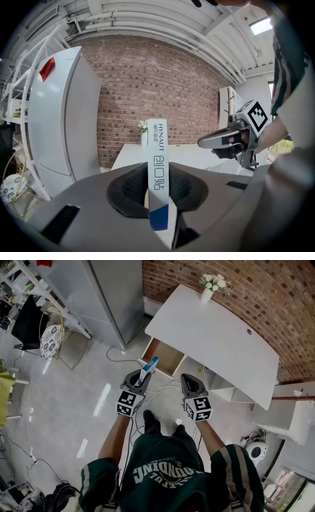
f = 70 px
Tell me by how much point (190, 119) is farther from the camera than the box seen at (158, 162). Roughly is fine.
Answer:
Estimated 1.09m.
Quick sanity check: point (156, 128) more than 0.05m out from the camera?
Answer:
yes
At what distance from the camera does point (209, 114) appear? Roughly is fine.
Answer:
About 1.31m.
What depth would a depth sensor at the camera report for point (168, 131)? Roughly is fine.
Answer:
Its depth is about 1.08m.
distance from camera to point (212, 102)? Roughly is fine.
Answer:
It's 1.32m away.
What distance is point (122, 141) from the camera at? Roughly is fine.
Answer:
That's 0.91m.
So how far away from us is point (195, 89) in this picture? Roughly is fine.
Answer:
Somewhere near 1.16m.
